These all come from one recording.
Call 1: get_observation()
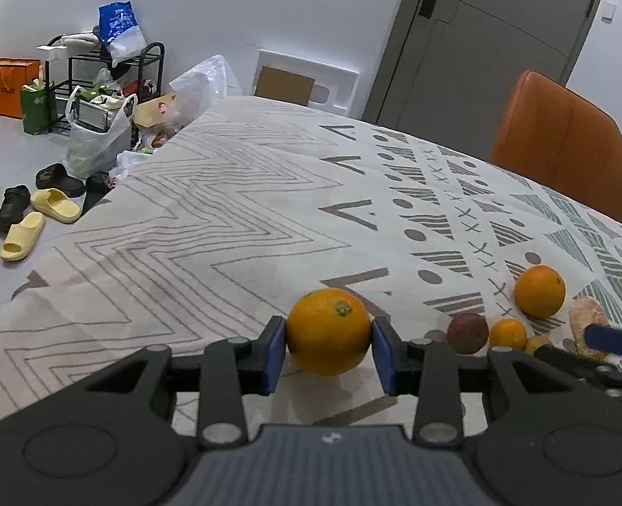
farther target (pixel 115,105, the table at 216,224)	pixel 115,105
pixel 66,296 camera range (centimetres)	16
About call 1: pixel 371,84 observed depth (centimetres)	149
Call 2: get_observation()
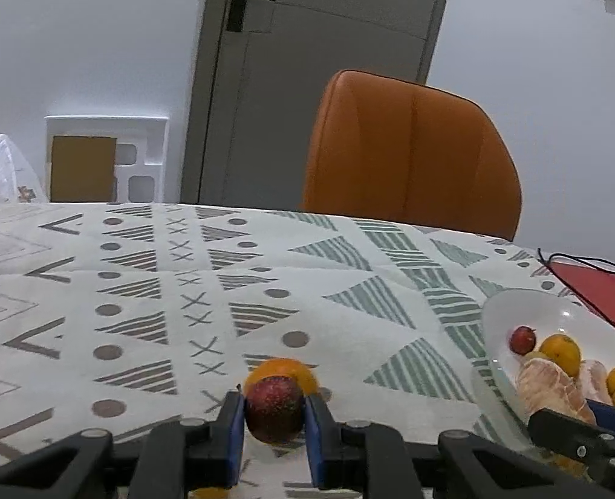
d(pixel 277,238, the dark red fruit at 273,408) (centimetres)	31
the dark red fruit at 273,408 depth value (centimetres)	13
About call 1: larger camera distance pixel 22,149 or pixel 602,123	pixel 22,149
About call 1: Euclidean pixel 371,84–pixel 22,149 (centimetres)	174
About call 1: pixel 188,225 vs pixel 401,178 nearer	pixel 188,225
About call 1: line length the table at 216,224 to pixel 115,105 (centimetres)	138
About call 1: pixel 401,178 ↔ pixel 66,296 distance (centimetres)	30
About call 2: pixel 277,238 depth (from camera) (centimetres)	43
